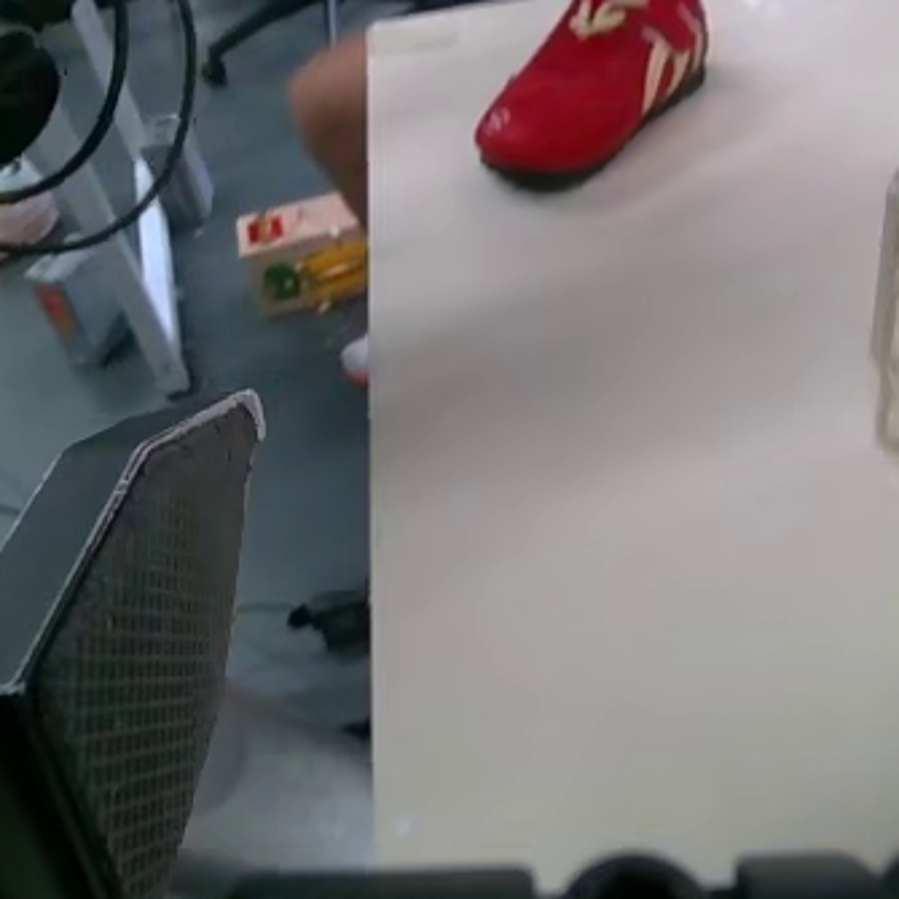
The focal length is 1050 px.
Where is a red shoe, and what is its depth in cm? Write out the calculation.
Location: (623, 55)
Endpoints: (555, 30), (641, 130)
Span in pixels = sqrt((641 - 555)**2 + (130 - 30)**2) = 132 px
True span ~ 7.0 cm
Depth = focal length * true span / span in pixels = 1050 * 7.0 / 132 = 55.7 cm
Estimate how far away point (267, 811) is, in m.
0.461
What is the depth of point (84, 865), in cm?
6.5
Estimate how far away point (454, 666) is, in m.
0.331
